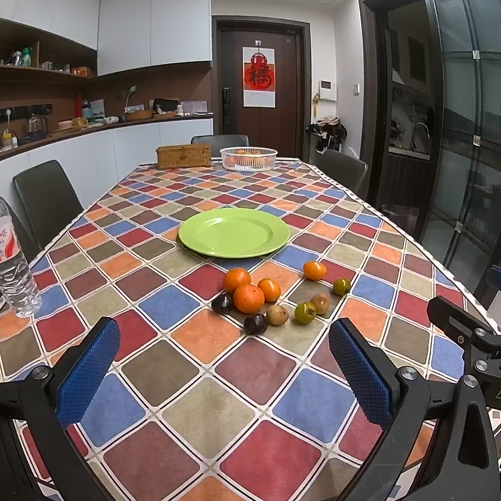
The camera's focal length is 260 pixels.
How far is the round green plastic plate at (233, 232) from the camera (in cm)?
51.3
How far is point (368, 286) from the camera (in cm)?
36.4
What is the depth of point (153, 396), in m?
0.220
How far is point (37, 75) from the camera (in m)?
1.075
